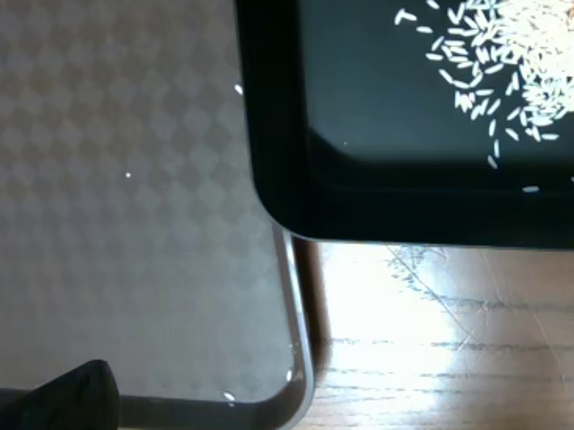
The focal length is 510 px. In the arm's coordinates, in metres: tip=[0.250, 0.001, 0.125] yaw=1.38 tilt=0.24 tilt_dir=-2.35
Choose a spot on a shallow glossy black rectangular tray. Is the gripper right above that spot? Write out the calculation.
Shallow glossy black rectangular tray: at (379, 172)
Going straight down, the gripper lands at: (418, 218)
Error right in the image ≈ -0.019 m
Error up in the image ≈ 0.015 m
Image right, in the arm's axes = (cos(yaw), sin(yaw)) = (cos(1.38), sin(1.38)) = (0.190, 0.982)
Image up, in the arm's axes = (-sin(yaw), cos(yaw)) = (-0.982, 0.190)
Move = error right × image right + error up × image up = -0.019 × (0.190, 0.982) + 0.015 × (-0.982, 0.190) = (-0.018, -0.016) m
Target = tip + move = (0.250, 0.001) + (-0.018, -0.016) = (0.232, -0.015) m
Length of the move = √((-0.018)² + (-0.016)²) = 0.024 m
Lined up (within 0.02 m)? 0.024 ≥ 0.02, so no
